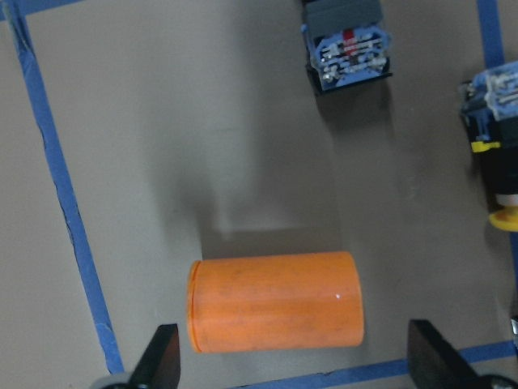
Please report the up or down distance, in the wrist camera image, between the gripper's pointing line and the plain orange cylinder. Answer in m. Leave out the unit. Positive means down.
-0.004
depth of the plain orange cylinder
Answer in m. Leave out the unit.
0.169
